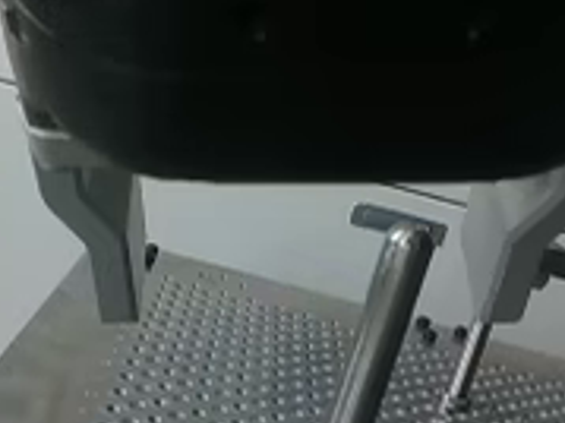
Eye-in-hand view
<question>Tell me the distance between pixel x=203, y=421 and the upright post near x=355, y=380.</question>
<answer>240 mm</answer>
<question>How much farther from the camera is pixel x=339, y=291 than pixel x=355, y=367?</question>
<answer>964 mm</answer>
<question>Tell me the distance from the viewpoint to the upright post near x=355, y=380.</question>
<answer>231 mm</answer>
